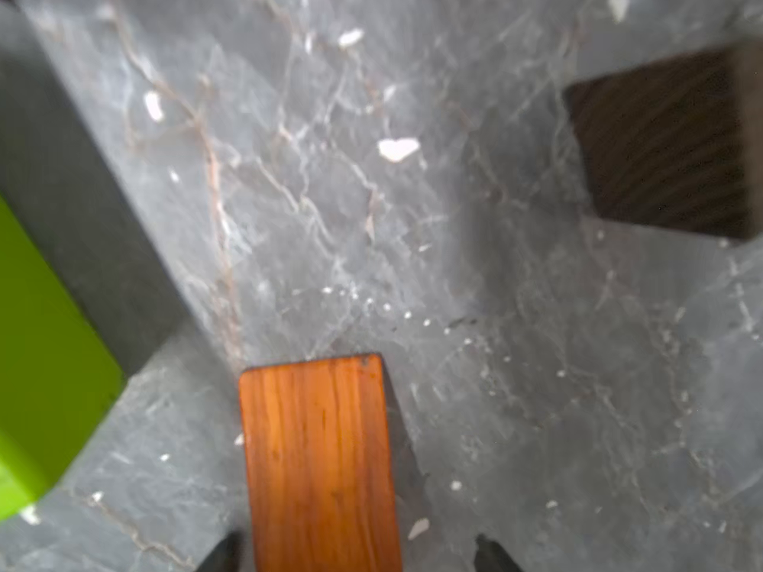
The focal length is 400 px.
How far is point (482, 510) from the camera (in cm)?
10.4
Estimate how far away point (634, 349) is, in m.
0.095
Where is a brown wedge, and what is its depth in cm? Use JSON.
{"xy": [739, 136], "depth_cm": 5.0}
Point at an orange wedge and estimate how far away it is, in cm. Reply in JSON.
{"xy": [325, 504], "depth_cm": 7.9}
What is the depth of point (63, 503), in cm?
8.1
